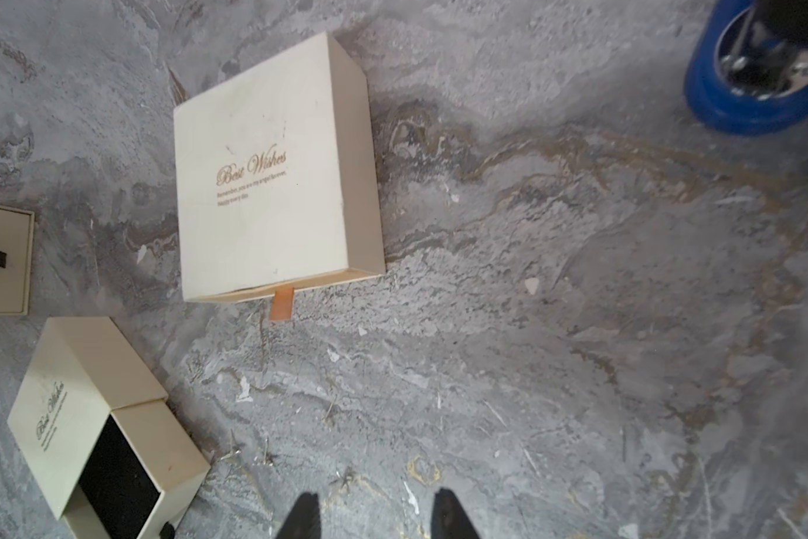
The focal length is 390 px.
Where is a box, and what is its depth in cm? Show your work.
Location: (118, 465)
Opposite edges: (37, 481), (164, 403)
Span in the image = √((164 − 37)² + (481 − 403)²) = 149 px
True span ≈ 8.8 cm
Distance = focal length × true span / span in the image = 390 × 8.8 / 149 = 23.0 cm
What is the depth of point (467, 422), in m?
0.166
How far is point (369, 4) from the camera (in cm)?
19.6
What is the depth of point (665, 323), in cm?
13.8
